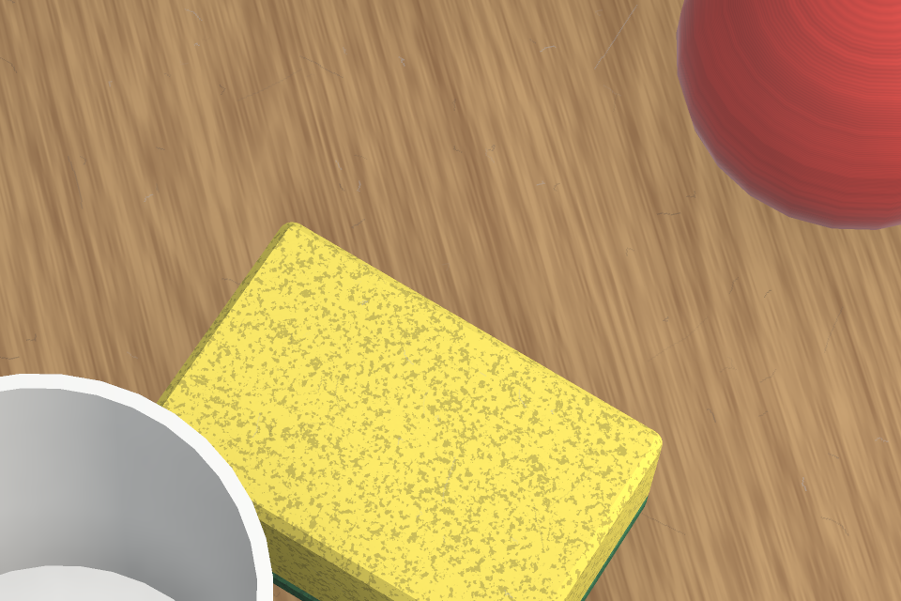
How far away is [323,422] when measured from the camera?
0.785 m

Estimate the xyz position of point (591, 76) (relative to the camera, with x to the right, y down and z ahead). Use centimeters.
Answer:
(3.3, -5.2, 86.3)

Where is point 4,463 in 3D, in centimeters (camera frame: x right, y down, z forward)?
(-8.9, 3.2, 74.4)

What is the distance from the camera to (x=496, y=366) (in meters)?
0.792

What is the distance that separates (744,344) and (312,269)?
10.4 centimetres

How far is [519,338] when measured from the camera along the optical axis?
835 mm

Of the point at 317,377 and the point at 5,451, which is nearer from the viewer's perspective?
the point at 5,451

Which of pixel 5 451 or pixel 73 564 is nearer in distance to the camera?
pixel 5 451

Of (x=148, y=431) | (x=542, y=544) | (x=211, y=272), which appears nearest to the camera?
(x=148, y=431)

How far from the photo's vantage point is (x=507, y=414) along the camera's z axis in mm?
788

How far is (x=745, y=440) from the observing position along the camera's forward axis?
2.716 feet

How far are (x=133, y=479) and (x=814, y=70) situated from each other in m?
0.169

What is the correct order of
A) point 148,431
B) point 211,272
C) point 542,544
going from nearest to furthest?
point 148,431, point 542,544, point 211,272

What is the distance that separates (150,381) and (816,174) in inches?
6.04

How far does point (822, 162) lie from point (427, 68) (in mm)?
108

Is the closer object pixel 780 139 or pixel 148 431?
pixel 148 431

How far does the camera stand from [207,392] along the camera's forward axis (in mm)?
786

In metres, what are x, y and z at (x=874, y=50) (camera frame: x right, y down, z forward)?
(0.089, -0.053, 0.789)

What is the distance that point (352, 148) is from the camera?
0.852m

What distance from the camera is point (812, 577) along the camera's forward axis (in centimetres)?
81.6

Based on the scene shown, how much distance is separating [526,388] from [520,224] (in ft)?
0.218

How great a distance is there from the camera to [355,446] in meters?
0.783

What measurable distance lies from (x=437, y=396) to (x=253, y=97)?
0.104m
